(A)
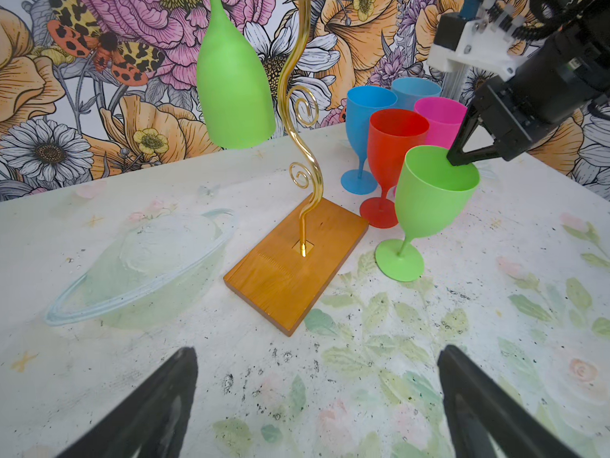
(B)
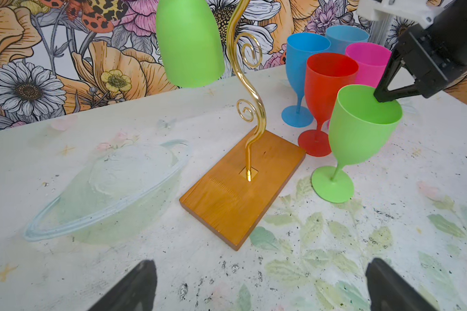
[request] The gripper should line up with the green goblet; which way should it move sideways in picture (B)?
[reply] Right.
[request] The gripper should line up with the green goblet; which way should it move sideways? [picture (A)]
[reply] Right.
